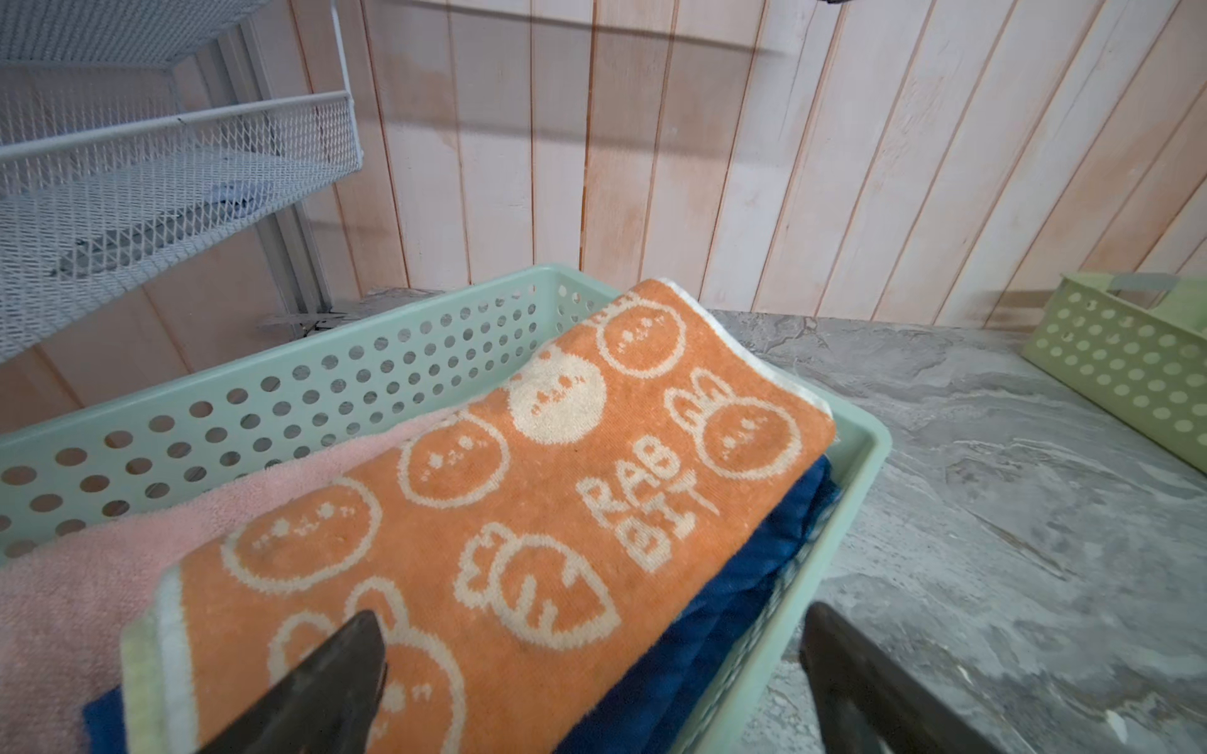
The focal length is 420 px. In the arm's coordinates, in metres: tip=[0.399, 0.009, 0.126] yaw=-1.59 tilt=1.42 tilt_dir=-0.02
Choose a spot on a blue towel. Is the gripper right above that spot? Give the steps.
Blue towel: at (634, 721)
Spot straight below the gripper: (578, 732)
Offset right in the image ≈ 0.024 m
Offset up in the image ≈ 0.018 m
Image right, in the arm's axes = (cos(yaw), sin(yaw)) = (cos(-1.59), sin(-1.59)) = (-0.019, -1.000)
Image up, in the arm's axes = (-sin(yaw), cos(yaw)) = (1.000, -0.019)
Move = offset right × image right + offset up × image up = 0.024 × (-0.019, -1.000) + 0.018 × (1.000, -0.019) = (0.018, -0.024) m
Target = tip + move = (0.399, 0.009) + (0.018, -0.024) = (0.417, -0.015) m
Distance to move = √(0.018² + (-0.024)²) = 0.030 m
Lined up (within 0.02 m)? 0.030 ≥ 0.02, so no
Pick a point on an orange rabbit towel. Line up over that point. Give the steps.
Orange rabbit towel: at (525, 540)
Spot straight below the gripper: (578, 732)
Offset right in the image ≈ -0.022 m
Offset up in the image ≈ 0.057 m
Image right, in the arm's axes = (cos(yaw), sin(yaw)) = (cos(-1.59), sin(-1.59)) = (-0.019, -1.000)
Image up, in the arm's axes = (-sin(yaw), cos(yaw)) = (1.000, -0.019)
Move = offset right × image right + offset up × image up = -0.022 × (-0.019, -1.000) + 0.057 × (1.000, -0.019) = (0.057, 0.021) m
Target = tip + move = (0.399, 0.009) + (0.057, 0.021) = (0.456, 0.030) m
Distance to move = √(0.057² + 0.021²) = 0.061 m
Lined up already (within 0.02 m)? 0.061 ≥ 0.02, so no
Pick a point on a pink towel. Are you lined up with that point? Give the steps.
Pink towel: at (94, 569)
Spot straight below the gripper: (578, 732)
Offset right in the image ≈ -0.199 m
Offset up in the image ≈ 0.055 m
Image right, in the arm's axes = (cos(yaw), sin(yaw)) = (cos(-1.59), sin(-1.59)) = (-0.019, -1.000)
Image up, in the arm's axes = (-sin(yaw), cos(yaw)) = (1.000, -0.019)
Move = offset right × image right + offset up × image up = -0.199 × (-0.019, -1.000) + 0.055 × (1.000, -0.019) = (0.059, 0.198) m
Target = tip + move = (0.399, 0.009) + (0.059, 0.198) = (0.458, 0.207) m
Distance to move = √(0.059² + 0.198²) = 0.207 m
Lined up (within 0.02 m)? 0.207 ≥ 0.02, so no
